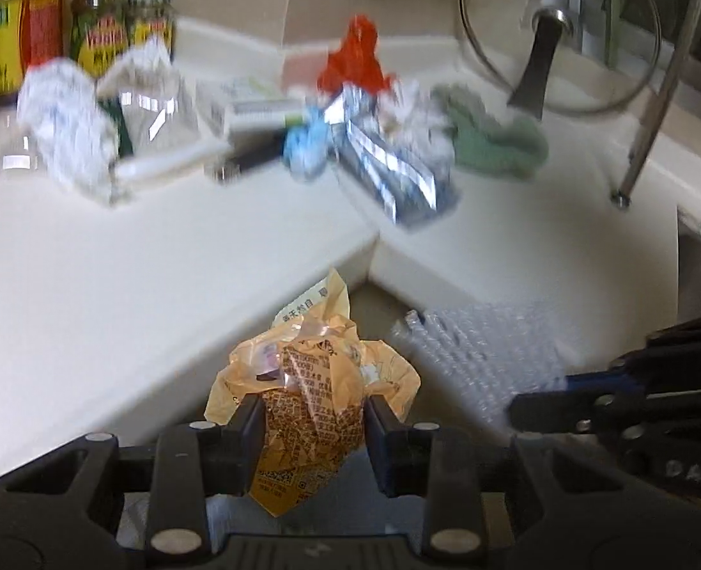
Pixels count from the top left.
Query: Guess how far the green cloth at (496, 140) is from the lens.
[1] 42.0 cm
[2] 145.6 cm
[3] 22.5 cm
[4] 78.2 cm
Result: 1
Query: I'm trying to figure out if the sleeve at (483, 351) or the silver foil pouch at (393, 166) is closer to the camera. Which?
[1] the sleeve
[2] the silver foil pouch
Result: 1
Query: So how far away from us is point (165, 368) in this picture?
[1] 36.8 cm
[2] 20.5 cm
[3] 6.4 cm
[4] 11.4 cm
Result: 2
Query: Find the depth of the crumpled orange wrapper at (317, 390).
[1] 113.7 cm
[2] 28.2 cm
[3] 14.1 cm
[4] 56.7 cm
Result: 3
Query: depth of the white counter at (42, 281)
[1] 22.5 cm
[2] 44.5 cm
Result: 1
